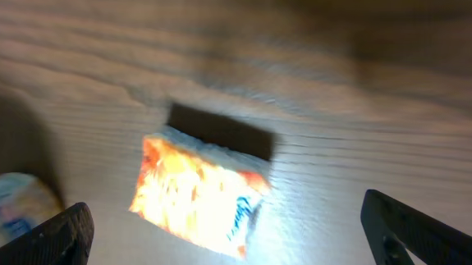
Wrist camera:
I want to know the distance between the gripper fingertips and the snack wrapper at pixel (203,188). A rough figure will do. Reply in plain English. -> I estimate 2 inches.
